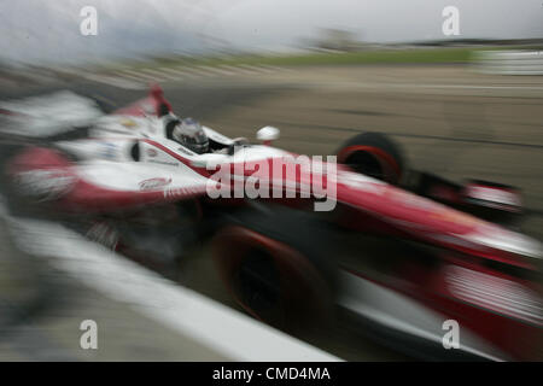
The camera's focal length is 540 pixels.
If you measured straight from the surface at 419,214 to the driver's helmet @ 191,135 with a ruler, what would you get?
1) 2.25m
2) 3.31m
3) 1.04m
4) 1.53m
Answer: 4)
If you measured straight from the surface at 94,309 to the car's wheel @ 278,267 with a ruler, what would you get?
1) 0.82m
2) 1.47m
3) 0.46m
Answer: 1)
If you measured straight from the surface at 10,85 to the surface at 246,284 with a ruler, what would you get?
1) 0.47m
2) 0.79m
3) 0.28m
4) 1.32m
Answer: 4)
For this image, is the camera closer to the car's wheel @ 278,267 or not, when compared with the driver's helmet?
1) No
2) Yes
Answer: 2)
